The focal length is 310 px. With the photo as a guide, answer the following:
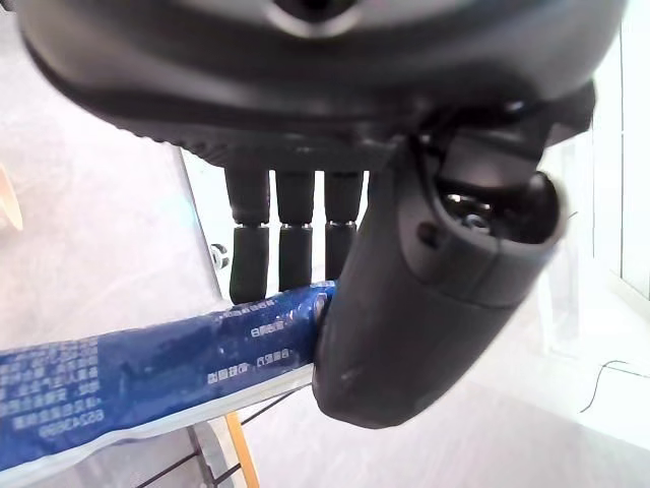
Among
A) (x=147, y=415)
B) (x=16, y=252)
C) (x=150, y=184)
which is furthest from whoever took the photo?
(x=150, y=184)

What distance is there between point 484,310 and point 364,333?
24 millimetres

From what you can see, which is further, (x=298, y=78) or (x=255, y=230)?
(x=255, y=230)

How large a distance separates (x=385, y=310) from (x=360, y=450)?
673mm

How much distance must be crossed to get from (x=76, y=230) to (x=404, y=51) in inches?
17.31

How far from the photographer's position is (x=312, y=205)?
0.451 feet

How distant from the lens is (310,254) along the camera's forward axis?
0.143 metres

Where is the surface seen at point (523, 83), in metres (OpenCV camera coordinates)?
(0.027, -0.023, 0.041)

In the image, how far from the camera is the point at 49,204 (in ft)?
1.111

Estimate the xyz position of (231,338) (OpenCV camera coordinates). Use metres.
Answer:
(-0.030, 0.026, 0.096)

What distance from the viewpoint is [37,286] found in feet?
1.093

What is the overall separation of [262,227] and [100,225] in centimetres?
34.5

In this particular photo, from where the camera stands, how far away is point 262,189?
4.79 inches

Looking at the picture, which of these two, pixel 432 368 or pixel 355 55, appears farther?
pixel 432 368

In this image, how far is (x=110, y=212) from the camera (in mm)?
377

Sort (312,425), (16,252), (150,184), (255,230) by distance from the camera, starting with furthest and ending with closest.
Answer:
(312,425) > (150,184) > (16,252) > (255,230)

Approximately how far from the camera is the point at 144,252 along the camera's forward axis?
403 millimetres

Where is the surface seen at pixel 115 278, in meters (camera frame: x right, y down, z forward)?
(-0.267, 0.026, 0.382)

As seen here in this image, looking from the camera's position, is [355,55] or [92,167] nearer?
[355,55]

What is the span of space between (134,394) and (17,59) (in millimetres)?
443

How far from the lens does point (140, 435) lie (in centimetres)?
8.3

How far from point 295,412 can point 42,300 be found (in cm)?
40.9

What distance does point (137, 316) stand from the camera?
1.311ft
